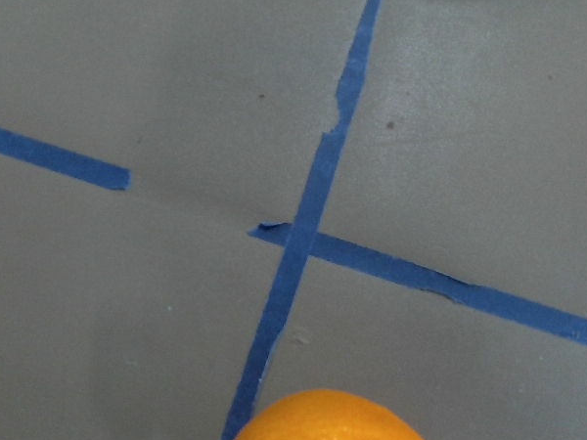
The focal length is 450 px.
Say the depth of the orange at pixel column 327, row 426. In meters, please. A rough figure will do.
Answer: 0.13 meters
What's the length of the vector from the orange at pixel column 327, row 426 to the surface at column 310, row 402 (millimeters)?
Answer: 14 millimeters
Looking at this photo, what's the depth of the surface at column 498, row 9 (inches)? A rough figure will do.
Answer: 8 inches
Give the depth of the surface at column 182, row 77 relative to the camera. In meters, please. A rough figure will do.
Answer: 0.19 meters
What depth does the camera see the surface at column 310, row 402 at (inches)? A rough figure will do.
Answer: 6 inches
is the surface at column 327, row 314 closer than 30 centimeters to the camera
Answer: yes
